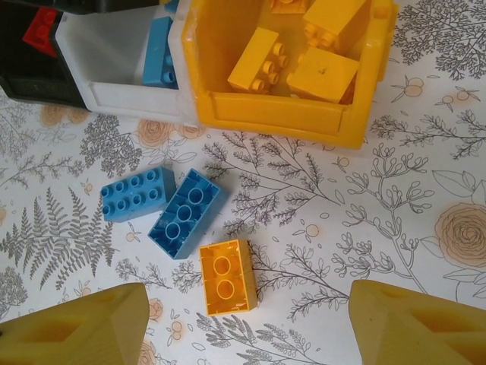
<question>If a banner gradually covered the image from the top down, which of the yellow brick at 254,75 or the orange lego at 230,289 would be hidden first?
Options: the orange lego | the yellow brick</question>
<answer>the yellow brick</answer>
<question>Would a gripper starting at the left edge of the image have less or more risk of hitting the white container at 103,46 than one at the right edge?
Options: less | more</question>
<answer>more</answer>
